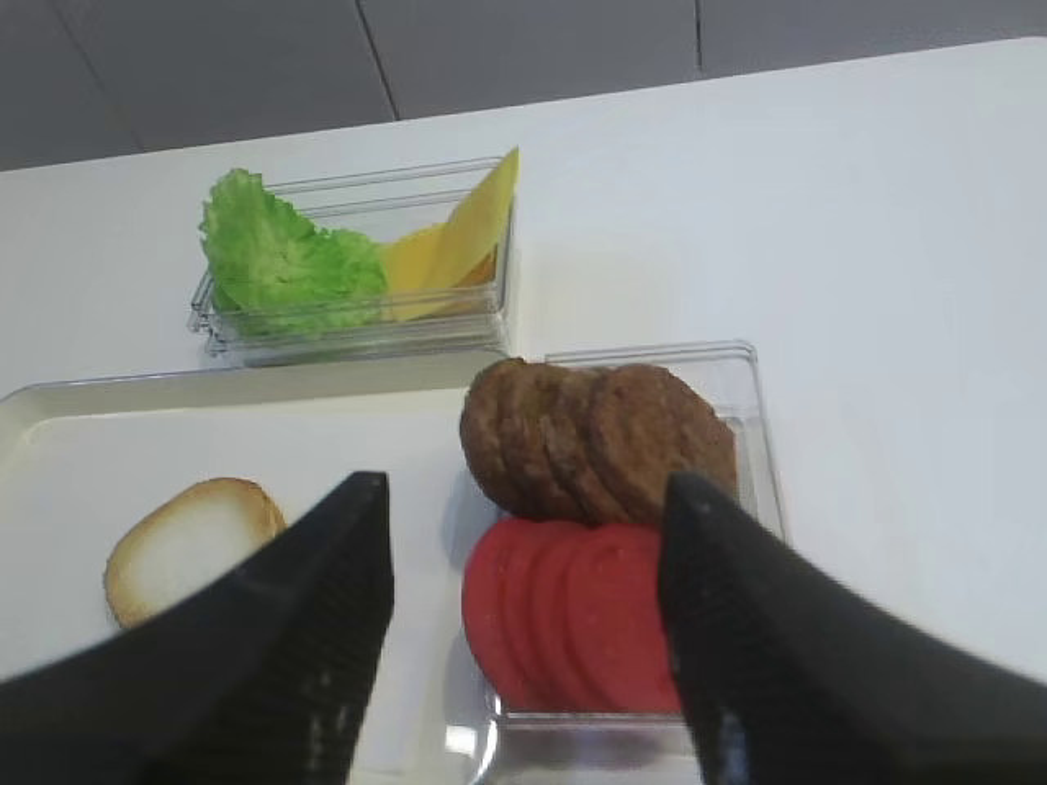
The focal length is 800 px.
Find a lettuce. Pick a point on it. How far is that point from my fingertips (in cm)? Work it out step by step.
Where the fingertips would meet: at (525, 531), depth ~ 12.2 cm
Lettuce: at (288, 273), depth ~ 53.8 cm
Ahead = object depth - fingertip depth = 53.8 - 12.2 = 41.6 cm
Right of the fingertips ~ -16.0 cm
Down from the fingertips ~ -8.8 cm
Distance = sqrt(ahead**2 + right**2 + down**2) = sqrt(41.6**2 + (-16.0)**2 + (-8.8)**2) = 45.4 cm
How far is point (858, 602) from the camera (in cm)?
8.0
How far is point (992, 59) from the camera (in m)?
0.647
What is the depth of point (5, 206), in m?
0.770
